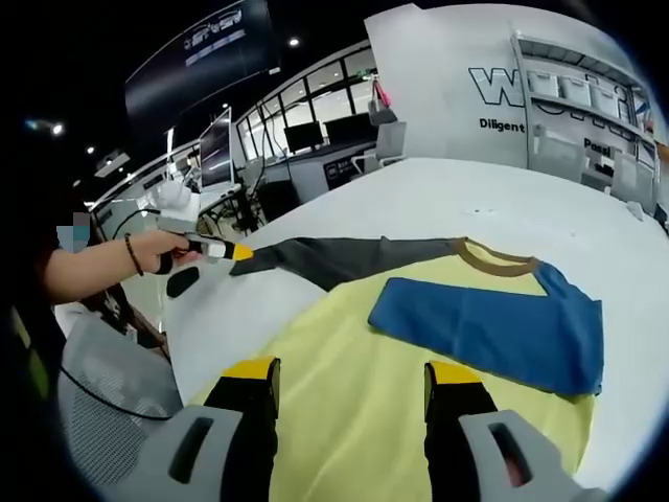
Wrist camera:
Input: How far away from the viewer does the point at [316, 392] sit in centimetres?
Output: I'd say 17.8 cm.
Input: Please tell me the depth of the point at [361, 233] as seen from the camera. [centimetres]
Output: That's 41.9 cm.
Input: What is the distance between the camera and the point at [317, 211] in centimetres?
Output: 57.7 cm from the camera.
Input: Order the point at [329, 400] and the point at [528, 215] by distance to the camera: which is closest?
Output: The point at [329, 400] is the nearer one.
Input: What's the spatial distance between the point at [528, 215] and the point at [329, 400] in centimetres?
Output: The distance is about 49.6 cm.
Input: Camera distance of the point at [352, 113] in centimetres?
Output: Approximately 322.2 cm.
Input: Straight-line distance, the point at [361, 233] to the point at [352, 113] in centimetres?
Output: ~378.1 cm
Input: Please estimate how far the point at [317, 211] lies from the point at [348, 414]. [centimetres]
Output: 50.4 cm or so.
